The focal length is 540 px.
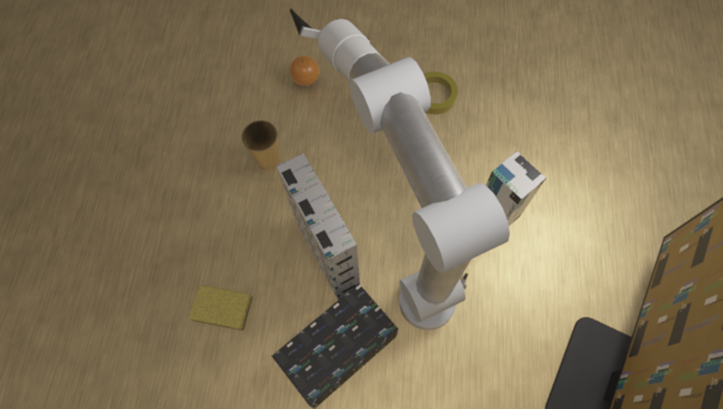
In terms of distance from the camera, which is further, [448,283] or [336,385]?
[336,385]

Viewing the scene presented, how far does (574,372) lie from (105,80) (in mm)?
1249

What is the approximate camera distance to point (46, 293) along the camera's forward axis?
112.7 centimetres

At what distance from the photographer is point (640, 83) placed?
51.24 inches

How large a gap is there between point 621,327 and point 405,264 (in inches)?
17.58

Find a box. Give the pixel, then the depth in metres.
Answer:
[335,346], 0.984 metres

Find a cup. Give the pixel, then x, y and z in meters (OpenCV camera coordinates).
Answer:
[261, 140], at (-0.223, -0.144, 1.208)

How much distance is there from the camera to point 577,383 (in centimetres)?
102.9

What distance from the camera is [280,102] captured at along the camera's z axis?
1.300 m

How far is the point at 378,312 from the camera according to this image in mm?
1007

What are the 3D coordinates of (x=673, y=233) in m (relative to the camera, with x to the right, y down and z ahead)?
(0.590, 0.056, 1.025)

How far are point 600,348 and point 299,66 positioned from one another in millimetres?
883

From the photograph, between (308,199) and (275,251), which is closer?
(308,199)

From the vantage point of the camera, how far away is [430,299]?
938mm

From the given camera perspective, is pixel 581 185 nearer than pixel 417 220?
No

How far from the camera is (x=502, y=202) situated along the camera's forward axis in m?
1.044

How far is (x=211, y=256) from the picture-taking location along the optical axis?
1.152 m

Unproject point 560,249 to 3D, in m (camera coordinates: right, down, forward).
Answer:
(0.420, 0.095, 1.144)

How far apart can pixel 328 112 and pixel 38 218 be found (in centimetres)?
68.7
